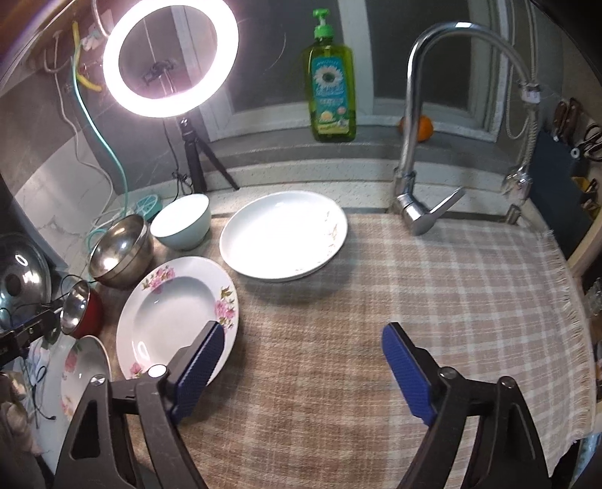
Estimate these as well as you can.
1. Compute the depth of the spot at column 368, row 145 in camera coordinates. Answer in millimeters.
Roughly 413 millimeters
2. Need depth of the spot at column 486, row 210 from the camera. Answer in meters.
Roughly 0.373 meters
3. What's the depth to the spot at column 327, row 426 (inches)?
Roughly 7.4 inches
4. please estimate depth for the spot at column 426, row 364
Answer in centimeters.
Roughly 7.1 centimeters
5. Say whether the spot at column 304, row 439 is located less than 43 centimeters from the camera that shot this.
Yes
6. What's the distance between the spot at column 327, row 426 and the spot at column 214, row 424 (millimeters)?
Roughly 122 millimeters
